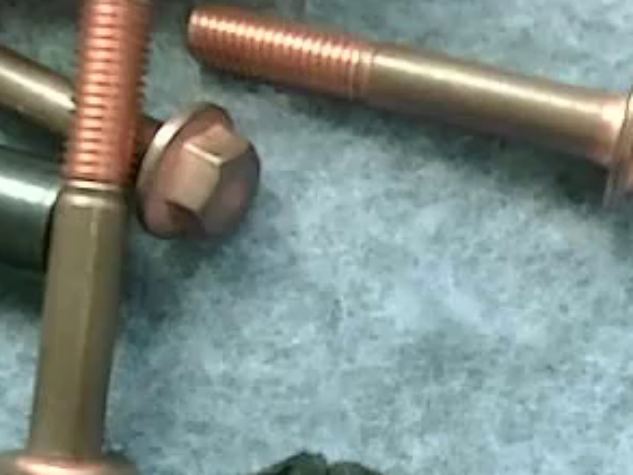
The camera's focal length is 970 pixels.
1. Camera distance of point (x=173, y=216), in inches?
5.5 inches
2. Can you tell how far point (x=476, y=247) is from the camera, in inches?
5.6 inches
3. I'd like the distance from the camera to point (x=376, y=456). [inches]
5.4 inches
4. Depth of point (x=376, y=212) from the viewer, in inches?
5.7 inches
5. If I'm looking through this camera, how far away is point (x=150, y=247), in inches?
5.9 inches
